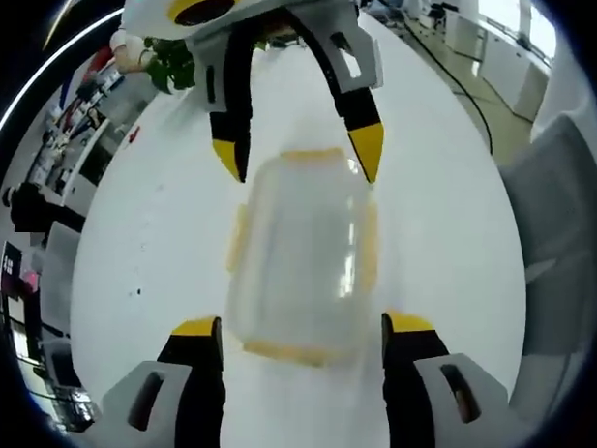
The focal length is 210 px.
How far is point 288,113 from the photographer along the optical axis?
334mm

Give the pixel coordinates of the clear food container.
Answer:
(301, 255)

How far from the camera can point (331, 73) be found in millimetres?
88

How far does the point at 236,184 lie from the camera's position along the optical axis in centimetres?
29.3

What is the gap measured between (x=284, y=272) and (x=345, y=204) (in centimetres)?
10.5

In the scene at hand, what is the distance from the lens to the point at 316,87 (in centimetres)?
35.3

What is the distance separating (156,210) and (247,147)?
0.962ft

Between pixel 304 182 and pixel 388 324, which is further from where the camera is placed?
pixel 304 182

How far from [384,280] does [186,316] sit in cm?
25.5

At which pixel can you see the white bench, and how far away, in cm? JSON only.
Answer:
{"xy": [161, 241], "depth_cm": 29.3}

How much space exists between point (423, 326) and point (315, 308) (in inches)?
5.23

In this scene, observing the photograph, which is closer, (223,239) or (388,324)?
(388,324)

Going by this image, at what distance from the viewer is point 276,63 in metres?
0.46

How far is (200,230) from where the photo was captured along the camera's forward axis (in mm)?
277

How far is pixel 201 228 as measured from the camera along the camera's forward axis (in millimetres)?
278

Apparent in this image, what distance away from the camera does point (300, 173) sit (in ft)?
0.89

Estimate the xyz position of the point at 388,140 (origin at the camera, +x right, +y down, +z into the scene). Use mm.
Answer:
(130, -120, 260)

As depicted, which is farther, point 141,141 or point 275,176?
point 141,141

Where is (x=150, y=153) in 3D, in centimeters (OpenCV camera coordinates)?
(-41.5, -19.6, 43.9)
